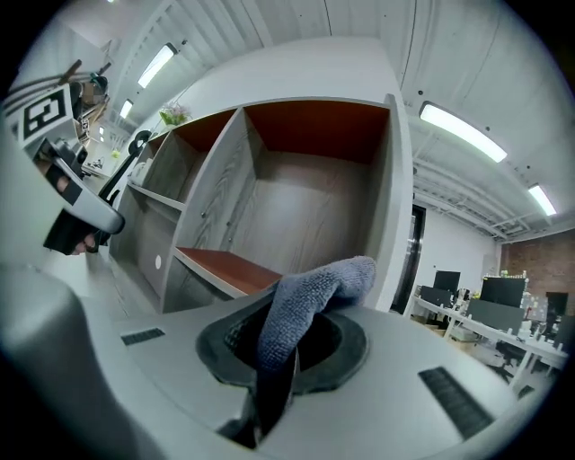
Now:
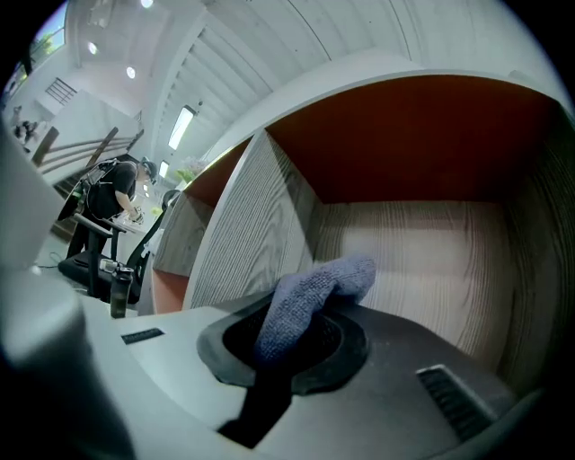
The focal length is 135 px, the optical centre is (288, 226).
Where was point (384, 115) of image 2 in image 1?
[289, 114]
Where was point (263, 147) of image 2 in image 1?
[239, 119]
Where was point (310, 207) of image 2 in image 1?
[258, 152]
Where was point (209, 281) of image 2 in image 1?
[213, 163]
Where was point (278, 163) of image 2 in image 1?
[246, 127]
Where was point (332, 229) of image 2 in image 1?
[270, 165]
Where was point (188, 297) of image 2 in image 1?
[204, 167]
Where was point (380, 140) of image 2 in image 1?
[289, 123]
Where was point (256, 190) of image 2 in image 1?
[234, 135]
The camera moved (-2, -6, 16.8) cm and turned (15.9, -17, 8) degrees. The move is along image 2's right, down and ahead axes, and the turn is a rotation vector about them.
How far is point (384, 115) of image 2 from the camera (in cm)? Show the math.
Same point in image 1: (289, 114)
Lens distortion: too large to triangulate
Depth ≈ 6.2 cm
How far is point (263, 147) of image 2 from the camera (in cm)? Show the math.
Same point in image 1: (239, 119)
Lens distortion: too large to triangulate
Depth ≈ 10.0 cm
